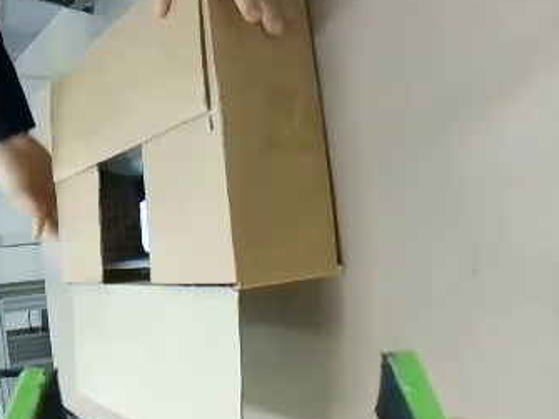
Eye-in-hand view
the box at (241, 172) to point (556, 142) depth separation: 8.2 cm
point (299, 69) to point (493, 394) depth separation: 9.2 cm
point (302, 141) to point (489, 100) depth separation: 9.1 cm
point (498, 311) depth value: 34.7 cm
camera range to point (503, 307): 34.5 cm
